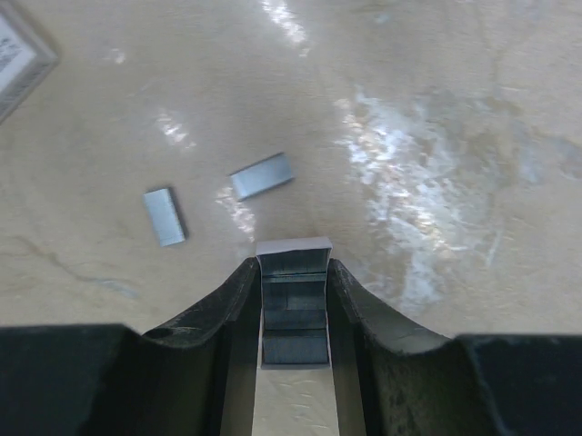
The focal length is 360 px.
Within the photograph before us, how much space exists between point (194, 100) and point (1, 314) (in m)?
0.151

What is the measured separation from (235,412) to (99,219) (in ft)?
0.424

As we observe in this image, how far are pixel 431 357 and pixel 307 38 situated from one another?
0.142m

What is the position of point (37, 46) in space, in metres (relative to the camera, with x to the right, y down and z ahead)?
(-0.107, -0.073, 0.146)

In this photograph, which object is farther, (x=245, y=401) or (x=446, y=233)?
(x=446, y=233)

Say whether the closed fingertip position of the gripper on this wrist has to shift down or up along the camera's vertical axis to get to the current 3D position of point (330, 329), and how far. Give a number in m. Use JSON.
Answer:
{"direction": "down", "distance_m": 0.019}

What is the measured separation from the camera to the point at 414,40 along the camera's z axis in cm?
14.7

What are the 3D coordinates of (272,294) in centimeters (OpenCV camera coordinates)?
(-1.0, 2.9, 14.5)

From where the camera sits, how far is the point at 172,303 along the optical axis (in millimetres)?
179

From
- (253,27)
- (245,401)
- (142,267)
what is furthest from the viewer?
(142,267)

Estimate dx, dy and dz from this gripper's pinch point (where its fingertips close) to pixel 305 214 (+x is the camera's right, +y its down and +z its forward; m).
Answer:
(0.005, -0.022, 0.017)

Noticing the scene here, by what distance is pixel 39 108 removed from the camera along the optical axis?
0.158 meters

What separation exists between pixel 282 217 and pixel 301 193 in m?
0.014

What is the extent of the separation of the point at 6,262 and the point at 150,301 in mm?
74

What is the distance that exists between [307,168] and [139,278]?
0.099m

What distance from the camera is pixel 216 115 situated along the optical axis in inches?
6.17

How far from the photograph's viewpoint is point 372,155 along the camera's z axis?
0.521ft

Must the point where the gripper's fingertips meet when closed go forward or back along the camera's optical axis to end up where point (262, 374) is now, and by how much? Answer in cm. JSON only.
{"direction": "forward", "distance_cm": 3.8}

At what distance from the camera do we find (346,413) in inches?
3.37

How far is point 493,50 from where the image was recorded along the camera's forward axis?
14.7 centimetres

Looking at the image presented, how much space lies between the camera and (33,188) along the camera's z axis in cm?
16.7

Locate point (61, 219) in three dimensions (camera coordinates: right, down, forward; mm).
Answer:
(-114, -2, 170)

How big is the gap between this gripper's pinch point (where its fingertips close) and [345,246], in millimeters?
31

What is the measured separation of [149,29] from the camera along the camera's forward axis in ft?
0.489

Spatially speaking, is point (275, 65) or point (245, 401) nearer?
point (245, 401)

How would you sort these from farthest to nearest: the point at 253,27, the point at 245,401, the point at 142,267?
the point at 142,267
the point at 253,27
the point at 245,401
